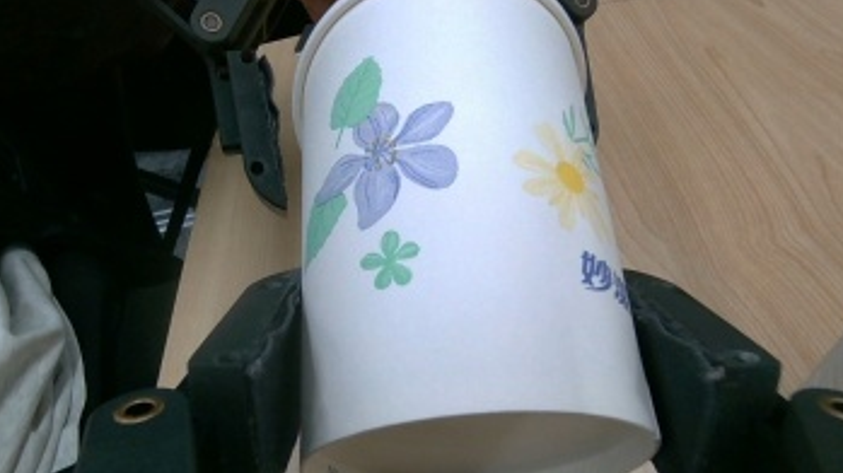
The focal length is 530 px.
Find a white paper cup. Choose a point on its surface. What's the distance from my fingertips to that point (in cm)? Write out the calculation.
Where the fingertips would meet: at (456, 310), depth ~ 11.2 cm
White paper cup: at (477, 396), depth ~ 6.5 cm
Ahead = object depth - fingertip depth = 6.5 - 11.2 = -4.7 cm
Right of the fingertips ~ -0.1 cm
Down from the fingertips ~ 0.8 cm
Straight-line distance = sqrt(ahead**2 + right**2 + down**2) = sqrt((-4.7)**2 + (-0.1)**2 + 0.8**2) = 4.8 cm
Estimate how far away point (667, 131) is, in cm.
30.2
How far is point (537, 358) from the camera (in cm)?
6.8
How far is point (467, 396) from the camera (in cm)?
6.5
